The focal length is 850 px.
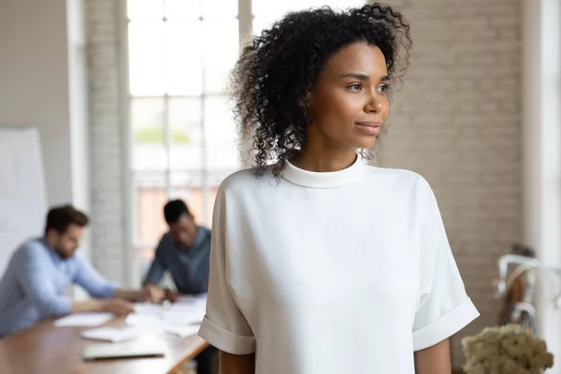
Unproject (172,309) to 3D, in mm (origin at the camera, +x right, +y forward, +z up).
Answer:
(-563, 4410, -637)

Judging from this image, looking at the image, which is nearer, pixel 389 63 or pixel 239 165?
pixel 389 63

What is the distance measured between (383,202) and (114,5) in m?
5.09

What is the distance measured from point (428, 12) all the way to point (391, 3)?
0.87 ft

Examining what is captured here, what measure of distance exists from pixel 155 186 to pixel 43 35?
1.31m

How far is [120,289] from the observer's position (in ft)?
16.0

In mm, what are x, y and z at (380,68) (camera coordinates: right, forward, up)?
(157, 1331, 186)

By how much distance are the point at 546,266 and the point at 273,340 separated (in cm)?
386

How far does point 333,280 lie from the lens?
50.7 inches

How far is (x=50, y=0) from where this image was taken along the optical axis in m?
5.75

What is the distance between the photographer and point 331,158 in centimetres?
136

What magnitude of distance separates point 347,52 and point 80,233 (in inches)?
136

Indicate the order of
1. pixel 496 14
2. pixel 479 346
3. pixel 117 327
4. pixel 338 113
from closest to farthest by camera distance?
pixel 338 113, pixel 479 346, pixel 117 327, pixel 496 14

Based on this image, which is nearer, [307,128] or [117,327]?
[307,128]

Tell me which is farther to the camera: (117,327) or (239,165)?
(239,165)

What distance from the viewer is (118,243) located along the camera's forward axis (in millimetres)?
6145

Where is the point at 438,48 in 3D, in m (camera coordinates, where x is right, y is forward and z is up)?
(1.08, 5.73, 0.94)

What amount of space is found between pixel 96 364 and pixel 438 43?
3496 millimetres

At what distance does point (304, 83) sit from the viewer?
1.33 metres

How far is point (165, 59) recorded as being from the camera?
614cm

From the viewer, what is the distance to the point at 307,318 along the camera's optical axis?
1277 mm

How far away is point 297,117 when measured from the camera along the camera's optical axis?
1.37 metres

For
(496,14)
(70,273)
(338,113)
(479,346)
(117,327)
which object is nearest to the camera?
(338,113)
